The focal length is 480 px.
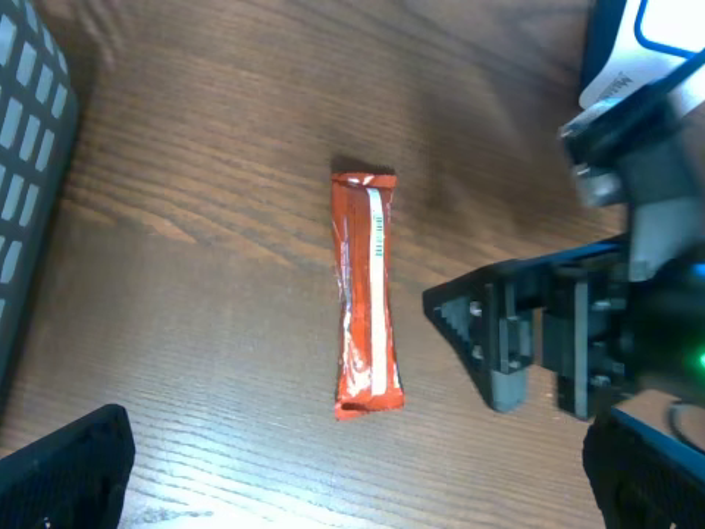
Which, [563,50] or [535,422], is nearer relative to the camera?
[535,422]

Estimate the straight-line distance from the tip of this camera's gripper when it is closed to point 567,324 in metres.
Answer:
0.136

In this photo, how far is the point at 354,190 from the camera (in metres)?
0.349

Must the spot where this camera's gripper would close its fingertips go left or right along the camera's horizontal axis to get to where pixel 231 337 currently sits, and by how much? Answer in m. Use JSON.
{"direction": "left", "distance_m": 0.089}

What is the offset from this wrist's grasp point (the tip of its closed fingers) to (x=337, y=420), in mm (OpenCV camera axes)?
(-11, 81, 256)

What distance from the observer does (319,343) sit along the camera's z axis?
1.170 feet

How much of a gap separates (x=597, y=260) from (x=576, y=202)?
0.207 metres

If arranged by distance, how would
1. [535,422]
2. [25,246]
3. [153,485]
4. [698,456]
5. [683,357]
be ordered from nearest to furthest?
[698,456], [683,357], [25,246], [153,485], [535,422]

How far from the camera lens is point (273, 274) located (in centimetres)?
35.9

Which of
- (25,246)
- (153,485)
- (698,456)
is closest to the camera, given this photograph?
(698,456)

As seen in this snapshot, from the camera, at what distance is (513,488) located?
358 mm

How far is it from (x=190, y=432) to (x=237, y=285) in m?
0.110

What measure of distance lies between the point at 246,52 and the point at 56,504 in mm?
367

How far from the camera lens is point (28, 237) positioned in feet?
1.006

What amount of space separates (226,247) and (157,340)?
0.272 ft

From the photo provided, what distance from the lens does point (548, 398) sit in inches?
14.51

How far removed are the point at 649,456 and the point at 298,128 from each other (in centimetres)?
34.1

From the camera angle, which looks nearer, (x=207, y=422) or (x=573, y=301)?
(x=573, y=301)

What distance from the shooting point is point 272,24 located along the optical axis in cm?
38.3

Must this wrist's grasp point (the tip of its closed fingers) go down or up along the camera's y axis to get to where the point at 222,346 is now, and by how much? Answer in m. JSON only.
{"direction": "down", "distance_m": 0.026}

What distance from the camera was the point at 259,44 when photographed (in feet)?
1.246

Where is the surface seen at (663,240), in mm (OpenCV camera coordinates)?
(132, -10, 201)

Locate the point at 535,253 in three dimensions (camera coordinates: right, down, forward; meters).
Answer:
(0.147, -0.009, 0.382)

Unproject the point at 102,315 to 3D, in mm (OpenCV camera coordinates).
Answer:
(-181, 36, 344)

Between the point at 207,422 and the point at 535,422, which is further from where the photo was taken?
the point at 535,422

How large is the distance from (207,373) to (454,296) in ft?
0.657

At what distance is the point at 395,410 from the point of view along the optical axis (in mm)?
356
